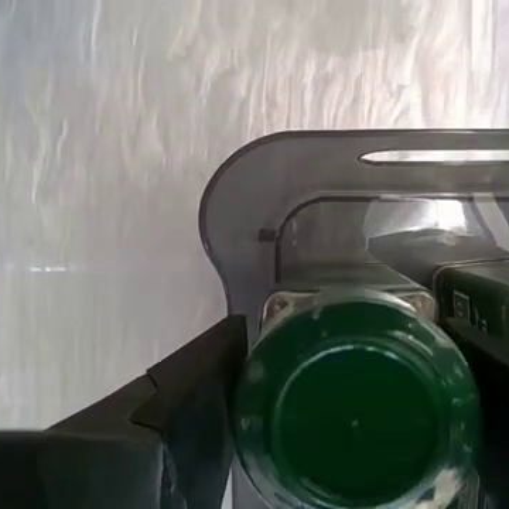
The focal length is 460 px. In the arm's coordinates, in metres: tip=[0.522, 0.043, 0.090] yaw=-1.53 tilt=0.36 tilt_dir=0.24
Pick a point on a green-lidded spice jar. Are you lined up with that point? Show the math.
Green-lidded spice jar: at (355, 417)
Going straight down, the gripper lands at: (342, 334)
Gap right in the picture ≈ 0.002 m
Gap up in the picture ≈ -0.009 m
Picture right, in the arm's axes = (cos(yaw), sin(yaw)) = (cos(-1.53), sin(-1.53)) = (0.041, -0.999)
Picture up, in the arm's axes = (-sin(yaw), cos(yaw)) = (0.999, 0.041)
Move = gap right × picture right + gap up × picture up = 0.002 × (0.041, -0.999) + (-0.009) × (0.999, 0.041) = (-0.009, -0.002) m
New position = tip + move = (0.522, 0.043) + (-0.009, -0.002) = (0.513, 0.041) m
Distance to move = √((-0.009)² + (-0.002)²) = 0.009 m
Lined up (within 0.02 m)? 0.009 < 0.02, so yes
